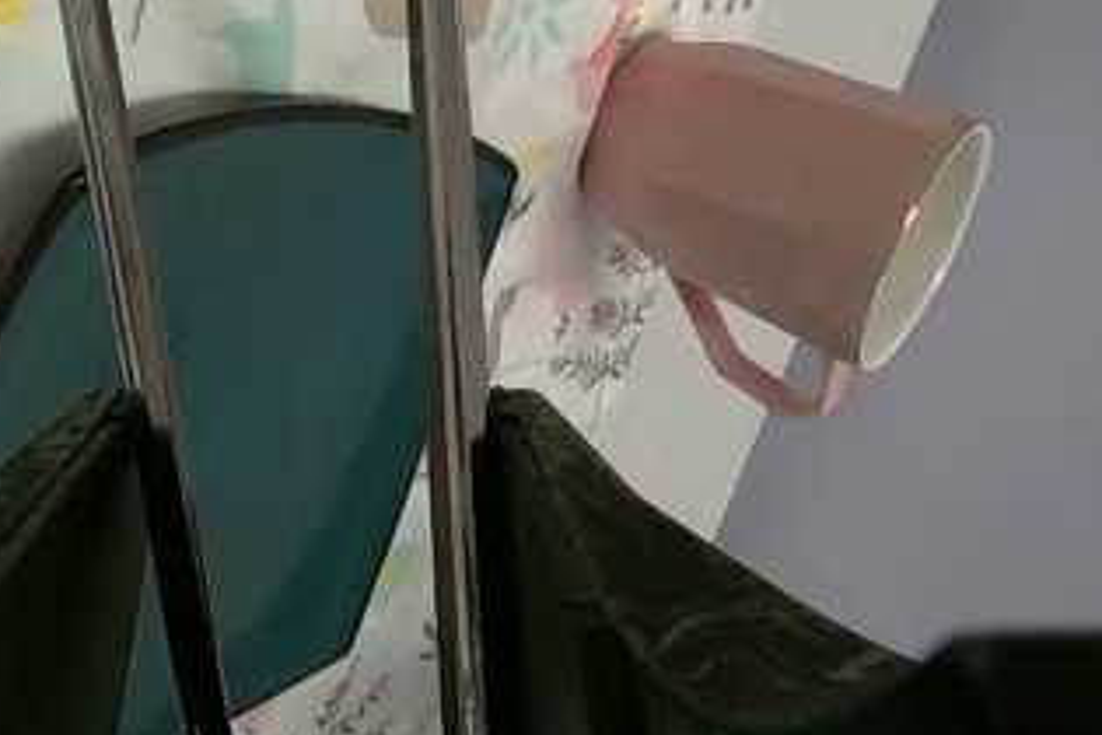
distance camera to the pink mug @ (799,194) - 40.4 cm.
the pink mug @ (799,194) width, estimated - 11.9 cm.
